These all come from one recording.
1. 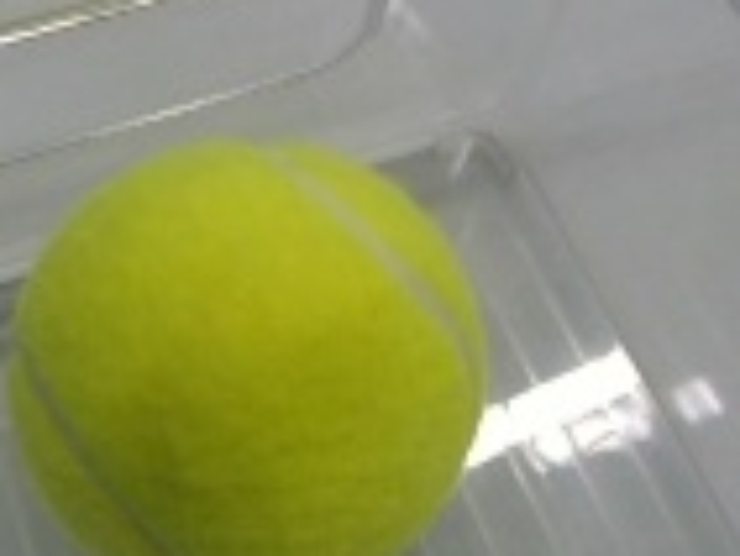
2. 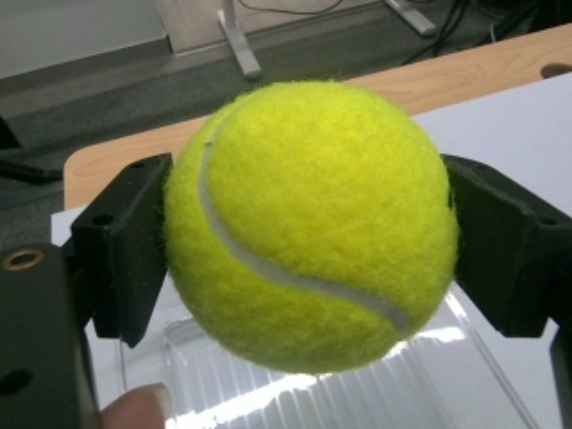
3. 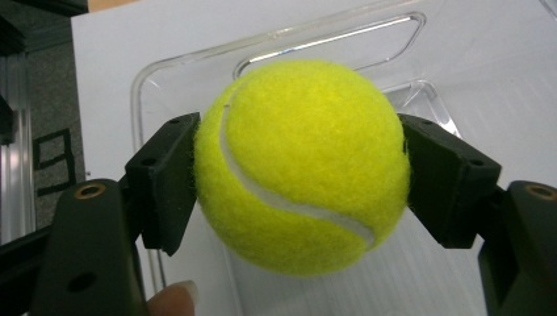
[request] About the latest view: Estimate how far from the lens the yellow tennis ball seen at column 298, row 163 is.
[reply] 7.8 centimeters or so.
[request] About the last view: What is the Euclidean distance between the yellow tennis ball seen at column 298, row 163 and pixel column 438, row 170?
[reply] approx 4.2 centimeters
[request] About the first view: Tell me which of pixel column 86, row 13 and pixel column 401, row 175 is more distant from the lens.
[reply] Pixel column 401, row 175 is the more distant one.
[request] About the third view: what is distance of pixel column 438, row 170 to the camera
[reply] It's about 8.4 centimeters away.
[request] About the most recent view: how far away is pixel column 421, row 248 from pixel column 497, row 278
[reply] The distance is about 8.6 centimeters.
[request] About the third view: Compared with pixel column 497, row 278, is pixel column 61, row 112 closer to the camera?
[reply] No.
